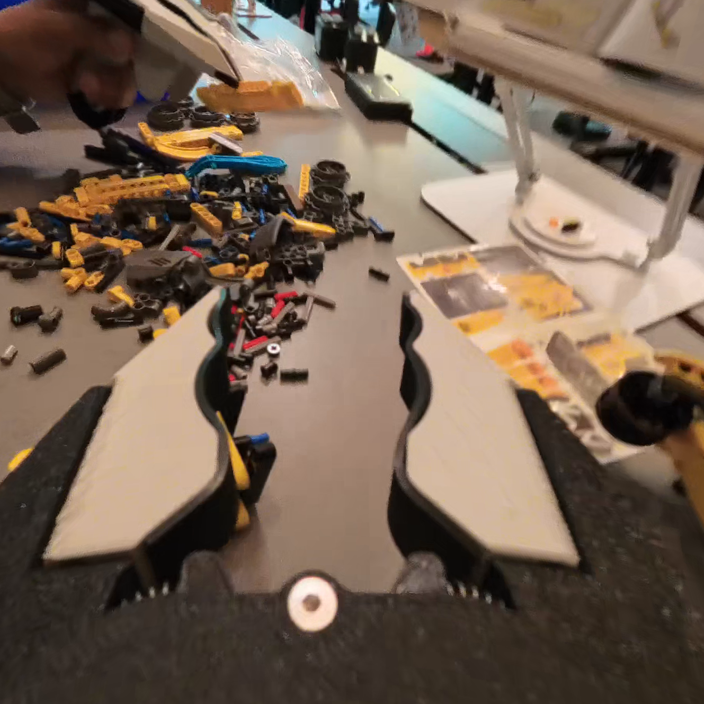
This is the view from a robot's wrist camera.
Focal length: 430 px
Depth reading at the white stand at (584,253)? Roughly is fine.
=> It's 0.37 meters away.
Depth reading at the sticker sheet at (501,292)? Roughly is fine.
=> It's 0.33 meters away.
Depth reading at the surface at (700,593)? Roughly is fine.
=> It's 0.20 meters away.
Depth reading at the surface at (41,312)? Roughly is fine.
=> It's 0.24 meters away.
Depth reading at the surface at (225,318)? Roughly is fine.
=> It's 0.12 meters away.
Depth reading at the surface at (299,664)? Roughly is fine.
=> It's 0.05 meters away.
